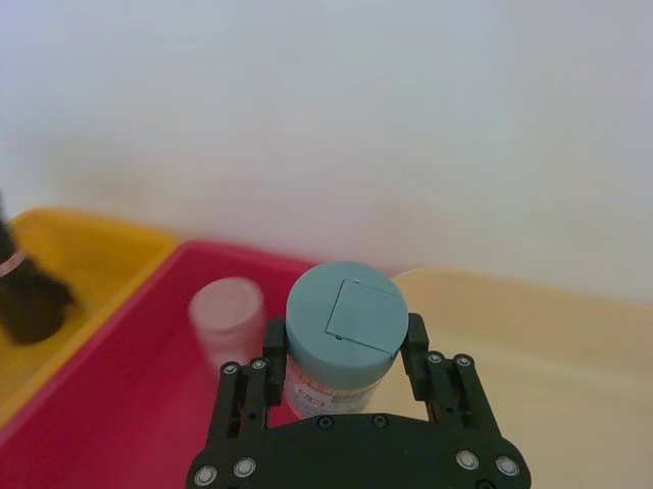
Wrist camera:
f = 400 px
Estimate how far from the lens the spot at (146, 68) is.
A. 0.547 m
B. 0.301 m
B
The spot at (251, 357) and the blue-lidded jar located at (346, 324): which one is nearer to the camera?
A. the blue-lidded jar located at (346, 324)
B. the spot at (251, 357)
A
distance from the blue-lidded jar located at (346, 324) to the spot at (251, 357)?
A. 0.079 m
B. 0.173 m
B
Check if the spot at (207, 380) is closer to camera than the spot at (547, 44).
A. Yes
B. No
B
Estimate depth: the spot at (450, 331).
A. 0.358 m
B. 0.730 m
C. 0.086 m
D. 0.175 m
A
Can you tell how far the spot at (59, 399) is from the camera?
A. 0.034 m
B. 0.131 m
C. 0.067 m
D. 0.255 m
D
